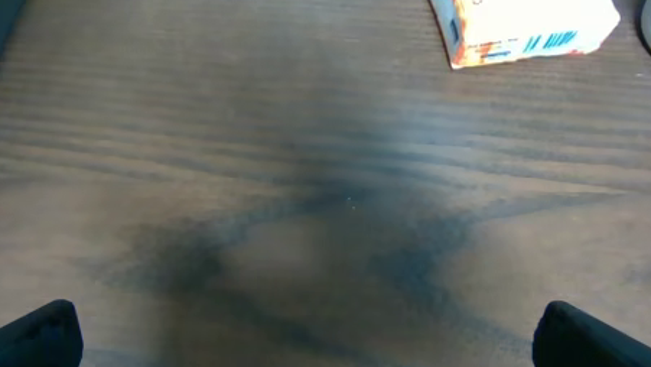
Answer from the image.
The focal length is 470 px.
1. please estimate depth for the spot at pixel column 15, row 216
[A] 2 centimeters
[B] 19 centimeters
[C] 5 centimeters
[D] 10 centimeters
[B]
2. Give me the depth of the spot at pixel column 331, row 70.
[A] 22 centimeters
[B] 34 centimeters
[A]
3. How much farther from the camera is the spot at pixel column 101, row 85 than the spot at pixel column 246, row 359?
[A] 4 centimeters
[B] 7 centimeters
[A]
4. Say the depth of the spot at pixel column 98, row 161.
[A] 10 centimeters
[B] 40 centimeters
[C] 20 centimeters
[C]
